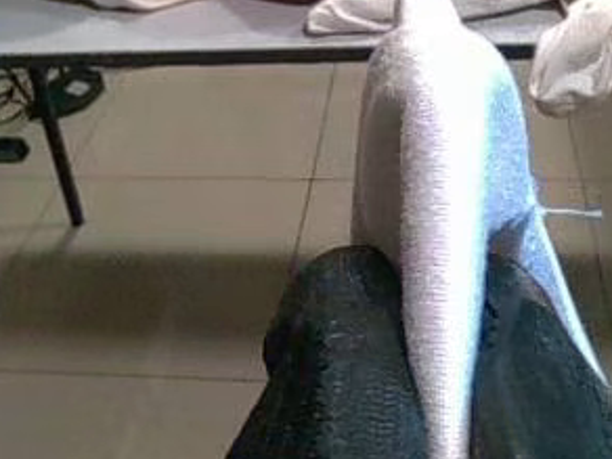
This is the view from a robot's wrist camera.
Between the spot at <388, 302> and the spot at <575, 95>, how much farther out is the latter? Use a full sentence.
=> Seen from the camera, the spot at <575, 95> lies further off than the spot at <388, 302> by about 0.628 m.
Determine the distance from the spot at <386, 413> to the spot at <105, 34>. Use a full sentence.
=> The straight-line distance between the spot at <386, 413> and the spot at <105, 34> is 0.788 m.
The spot at <105, 34> — depth? Use a full sentence.
=> The image puts the spot at <105, 34> at a depth of 0.800 m.
Distance of the spot at <575, 95> relative to the spot at <388, 302>? Use a full sentence.
=> Measured in 3D, the distance from the spot at <388, 302> to the spot at <575, 95> is 0.675 m.
Depth reading at the spot at <474, 290>? Use a full sentence.
=> The spot at <474, 290> is at a depth of 0.074 m.
How far from the camera would you say the spot at <386, 413> is? Use a full sentence.
=> The spot at <386, 413> lies at roughly 0.062 m from the camera.
